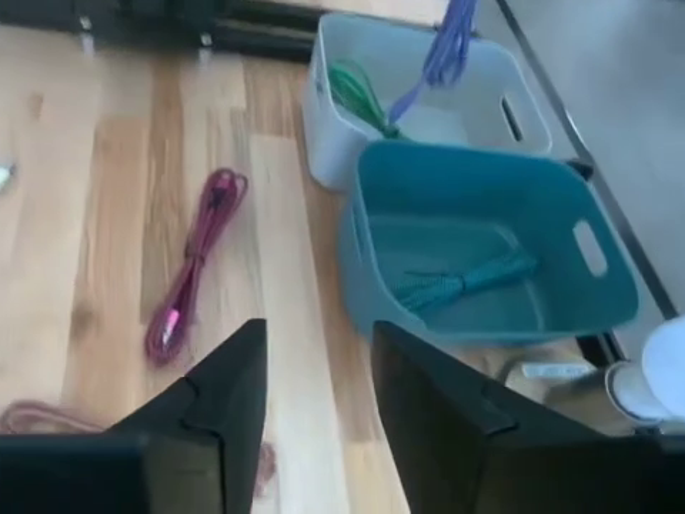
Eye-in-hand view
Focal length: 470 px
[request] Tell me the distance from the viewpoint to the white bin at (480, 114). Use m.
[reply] 0.465 m
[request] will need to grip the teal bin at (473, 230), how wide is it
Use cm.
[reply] 20.7 cm
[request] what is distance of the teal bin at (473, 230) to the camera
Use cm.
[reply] 41.7 cm
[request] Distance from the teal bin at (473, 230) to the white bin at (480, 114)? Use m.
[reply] 0.131 m
